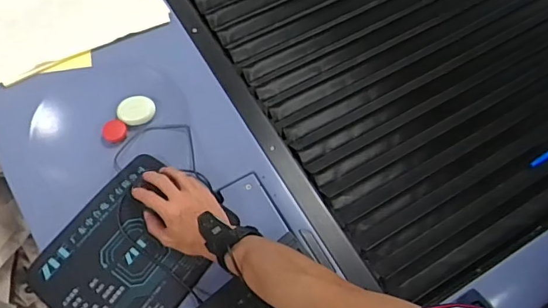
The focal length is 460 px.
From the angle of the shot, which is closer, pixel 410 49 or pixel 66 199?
pixel 66 199

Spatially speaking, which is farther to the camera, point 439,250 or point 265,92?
point 265,92

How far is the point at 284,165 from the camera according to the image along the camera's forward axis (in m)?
0.727

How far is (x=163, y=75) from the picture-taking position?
0.785 meters

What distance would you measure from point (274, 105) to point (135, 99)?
0.756ft

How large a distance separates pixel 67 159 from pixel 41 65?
179 mm

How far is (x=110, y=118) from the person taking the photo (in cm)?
77.4

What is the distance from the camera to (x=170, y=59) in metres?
0.796

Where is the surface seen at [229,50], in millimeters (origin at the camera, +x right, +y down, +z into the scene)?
(-78, -185, 819)

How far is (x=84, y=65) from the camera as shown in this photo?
0.801 meters

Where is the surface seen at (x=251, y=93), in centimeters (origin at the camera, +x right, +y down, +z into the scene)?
(-3.9, -10.2, 77.9)

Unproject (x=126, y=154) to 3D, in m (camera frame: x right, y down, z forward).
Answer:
(-0.239, 0.001, 0.745)

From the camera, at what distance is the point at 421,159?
71.0 centimetres

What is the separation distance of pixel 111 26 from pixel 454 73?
2.016ft

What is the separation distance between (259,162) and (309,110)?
0.129 m

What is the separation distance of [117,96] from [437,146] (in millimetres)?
533

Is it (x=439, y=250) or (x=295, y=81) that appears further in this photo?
(x=295, y=81)

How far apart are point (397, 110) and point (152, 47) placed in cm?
43.8

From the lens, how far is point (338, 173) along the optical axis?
2.371 feet

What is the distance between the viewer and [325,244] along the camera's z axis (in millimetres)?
669

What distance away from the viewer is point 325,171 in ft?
2.363
